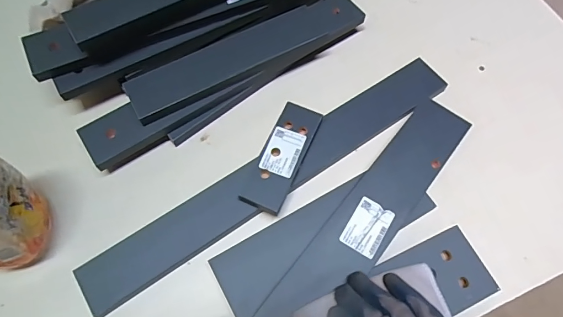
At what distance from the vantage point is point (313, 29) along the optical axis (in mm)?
569

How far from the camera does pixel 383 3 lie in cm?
65.2

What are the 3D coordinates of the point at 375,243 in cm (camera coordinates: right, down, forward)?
(10.3, 9.3, 41.9)

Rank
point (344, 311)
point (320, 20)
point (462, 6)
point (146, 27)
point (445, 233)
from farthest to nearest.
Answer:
point (462, 6)
point (320, 20)
point (146, 27)
point (445, 233)
point (344, 311)

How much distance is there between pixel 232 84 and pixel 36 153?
68.8 cm

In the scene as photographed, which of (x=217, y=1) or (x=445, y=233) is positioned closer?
(x=445, y=233)

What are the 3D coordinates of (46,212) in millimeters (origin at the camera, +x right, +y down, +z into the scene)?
(-274, 63, 445)

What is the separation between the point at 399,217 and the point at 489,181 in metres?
0.151

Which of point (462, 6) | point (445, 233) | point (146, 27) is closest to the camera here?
point (445, 233)

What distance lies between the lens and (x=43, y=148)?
95.3 cm

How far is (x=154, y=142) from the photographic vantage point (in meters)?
0.501

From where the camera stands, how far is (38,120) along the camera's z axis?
3.132ft

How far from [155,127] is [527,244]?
18.89 inches

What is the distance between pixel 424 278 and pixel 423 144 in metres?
0.163

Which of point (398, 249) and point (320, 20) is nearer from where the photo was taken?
point (398, 249)

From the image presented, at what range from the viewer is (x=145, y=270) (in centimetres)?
44.0

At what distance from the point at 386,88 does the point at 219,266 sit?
0.323m

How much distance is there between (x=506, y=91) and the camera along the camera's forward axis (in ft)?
1.808

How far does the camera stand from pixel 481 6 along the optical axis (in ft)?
2.029

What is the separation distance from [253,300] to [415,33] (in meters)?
0.481

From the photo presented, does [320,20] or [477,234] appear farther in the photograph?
[320,20]

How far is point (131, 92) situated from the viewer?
483 mm

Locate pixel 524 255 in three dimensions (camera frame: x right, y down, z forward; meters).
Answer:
(0.287, 0.115, 0.452)
